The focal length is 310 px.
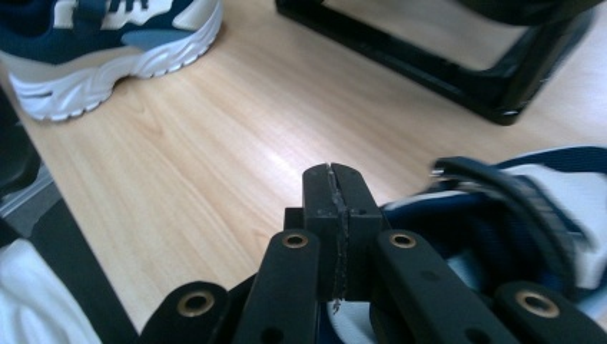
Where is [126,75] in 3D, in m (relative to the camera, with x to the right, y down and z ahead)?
(-0.192, -0.105, 0.338)

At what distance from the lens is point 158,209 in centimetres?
24.9

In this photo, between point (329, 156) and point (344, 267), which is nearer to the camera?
point (344, 267)

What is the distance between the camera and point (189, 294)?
0.057 m

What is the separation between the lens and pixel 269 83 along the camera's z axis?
29.6cm

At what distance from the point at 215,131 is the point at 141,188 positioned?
79 mm

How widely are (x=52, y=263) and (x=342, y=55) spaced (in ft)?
1.190

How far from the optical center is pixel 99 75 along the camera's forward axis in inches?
12.06

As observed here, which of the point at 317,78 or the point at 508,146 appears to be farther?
the point at 317,78

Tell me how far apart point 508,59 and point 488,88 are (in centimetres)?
4.8

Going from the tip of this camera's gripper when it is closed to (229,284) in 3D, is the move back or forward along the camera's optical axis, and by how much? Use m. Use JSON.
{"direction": "forward", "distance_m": 0.099}

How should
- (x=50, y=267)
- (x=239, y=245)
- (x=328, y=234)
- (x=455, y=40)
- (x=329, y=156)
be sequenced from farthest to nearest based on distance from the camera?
(x=50, y=267)
(x=455, y=40)
(x=329, y=156)
(x=239, y=245)
(x=328, y=234)

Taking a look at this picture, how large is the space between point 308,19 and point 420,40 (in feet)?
0.369

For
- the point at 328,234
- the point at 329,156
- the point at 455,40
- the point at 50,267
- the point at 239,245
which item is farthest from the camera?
the point at 50,267

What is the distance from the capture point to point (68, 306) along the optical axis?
11.68 inches

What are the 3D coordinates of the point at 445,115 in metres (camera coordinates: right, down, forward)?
(0.115, -0.045, 0.248)

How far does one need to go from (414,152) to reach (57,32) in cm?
31.1

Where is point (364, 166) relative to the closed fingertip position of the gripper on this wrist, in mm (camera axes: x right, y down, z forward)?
(38, -10, 125)

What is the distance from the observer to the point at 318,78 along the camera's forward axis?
0.290 m

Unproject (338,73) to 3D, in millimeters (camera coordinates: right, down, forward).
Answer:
(33, -90, 288)

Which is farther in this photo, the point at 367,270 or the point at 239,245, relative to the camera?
the point at 239,245

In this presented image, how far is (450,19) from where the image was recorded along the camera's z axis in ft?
0.979

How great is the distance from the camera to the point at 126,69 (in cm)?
31.5

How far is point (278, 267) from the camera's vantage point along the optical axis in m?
0.061

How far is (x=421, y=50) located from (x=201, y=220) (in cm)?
23.3

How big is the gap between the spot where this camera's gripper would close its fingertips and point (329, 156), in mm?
136

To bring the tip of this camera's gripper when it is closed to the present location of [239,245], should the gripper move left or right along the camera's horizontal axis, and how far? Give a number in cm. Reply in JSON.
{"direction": "left", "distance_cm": 5.4}
